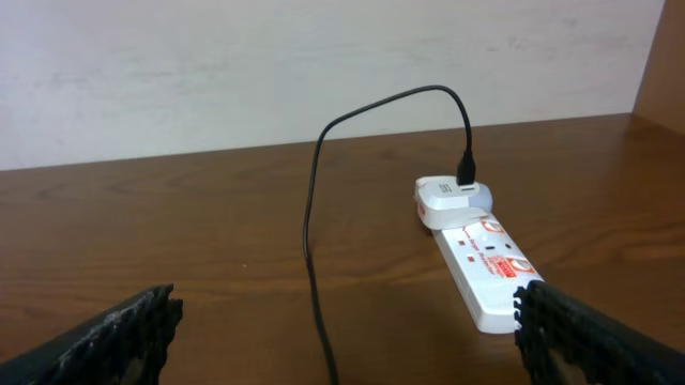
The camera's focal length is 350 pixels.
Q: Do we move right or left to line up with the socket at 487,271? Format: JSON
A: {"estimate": "right"}
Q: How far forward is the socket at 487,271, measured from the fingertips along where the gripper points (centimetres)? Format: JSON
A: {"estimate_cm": 16.2}
